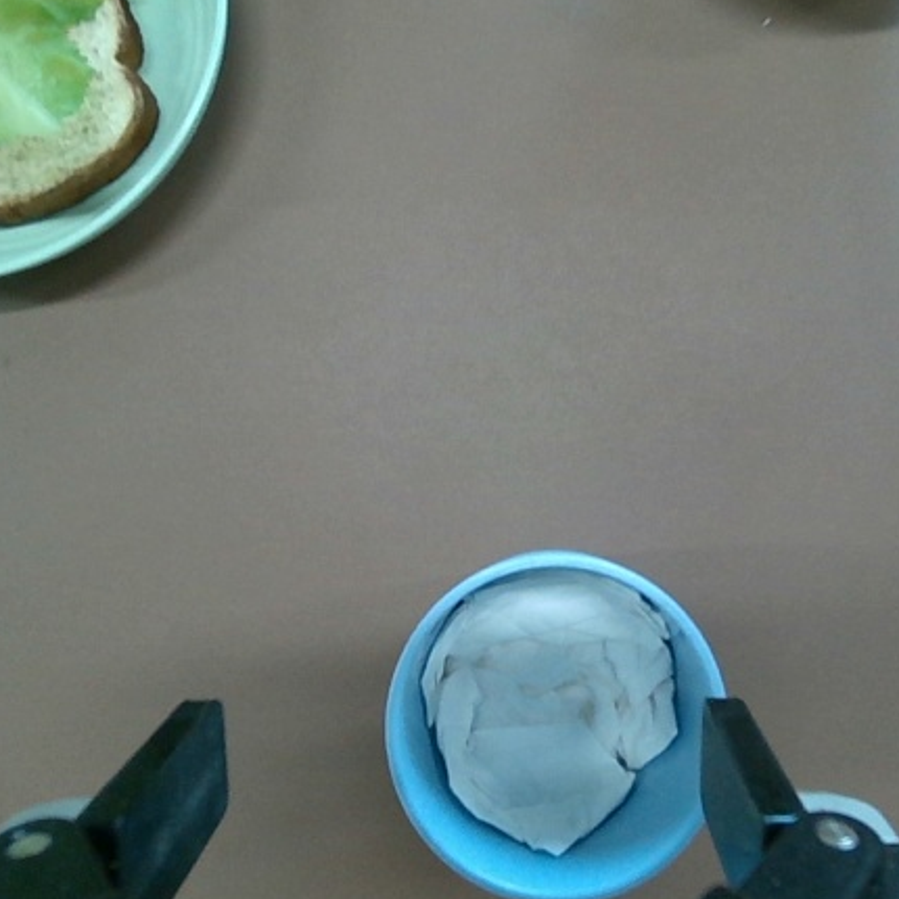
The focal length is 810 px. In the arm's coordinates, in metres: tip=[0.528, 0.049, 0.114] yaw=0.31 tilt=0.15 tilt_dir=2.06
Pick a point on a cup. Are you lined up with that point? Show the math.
Cup: pixel (651, 828)
Where the gripper would land: (483, 657)
Error right in the picture ≈ 0.042 m
Error up in the picture ≈ -0.040 m
Picture right, in the arm's axes = (cos(yaw), sin(yaw)) = (cos(0.31), sin(0.31)) = (0.952, 0.305)
Picture up, in the arm's axes = (-sin(yaw), cos(yaw)) = (-0.305, 0.952)
Move = error right * picture right + error up * picture up = 0.042 * (0.952, 0.305) + (-0.040) * (-0.305, 0.952) = (0.052, -0.025) m
Target = tip + move = (0.528, 0.049) + (0.052, -0.025) = (0.580, 0.024) m
Distance to move = sqrt(0.052^2 + (-0.025)^2) = 0.058 m
Lined up (within 0.02 m)? 0.058 >= 0.02, so no
